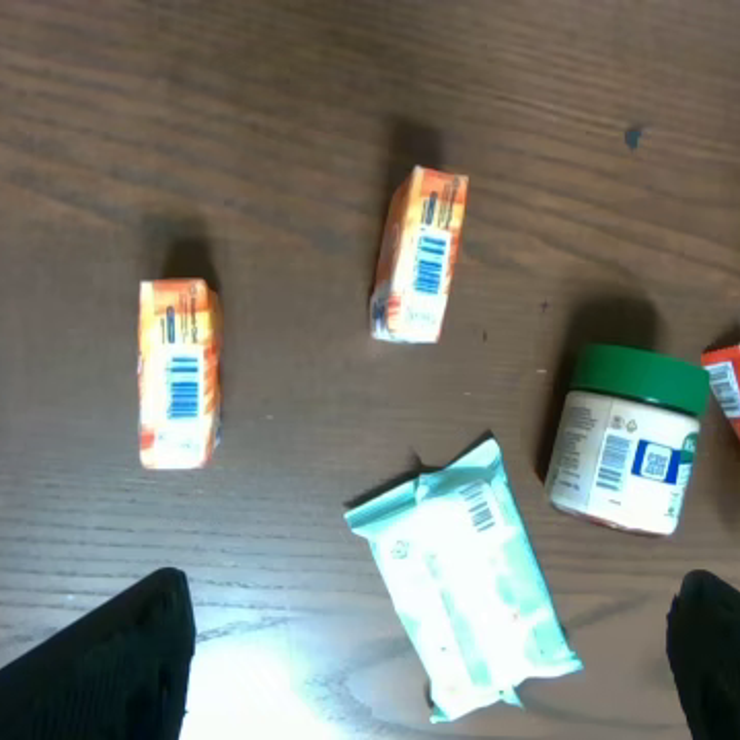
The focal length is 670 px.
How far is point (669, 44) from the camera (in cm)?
38.1
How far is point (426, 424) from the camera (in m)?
0.345
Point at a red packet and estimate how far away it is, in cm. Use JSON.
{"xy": [734, 362], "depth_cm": 38.0}
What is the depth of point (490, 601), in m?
0.334
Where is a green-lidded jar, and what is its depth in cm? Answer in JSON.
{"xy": [638, 391], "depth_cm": 31.0}
